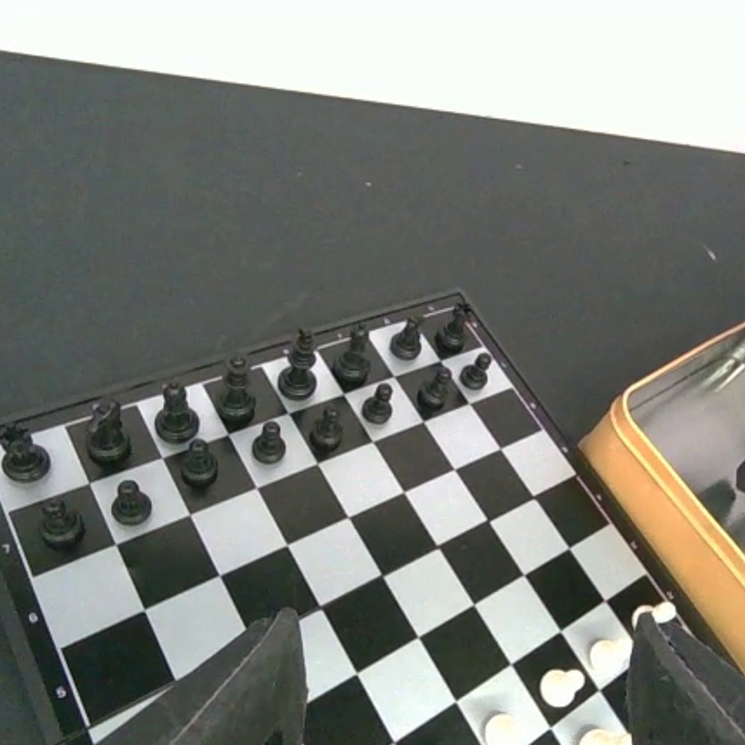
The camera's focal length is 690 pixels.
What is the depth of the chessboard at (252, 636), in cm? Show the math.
Real size ≈ 27.8 cm
Edges: (33, 702), (626, 525)
Size in the image = √((626 - 33)² + (702 - 525)²) = 619 px
Distance = focal length × real size / size in the image = 690 × 27.8 / 619 = 31.0 cm
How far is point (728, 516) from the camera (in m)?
0.413
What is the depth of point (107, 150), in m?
0.423
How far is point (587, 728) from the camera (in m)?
0.303
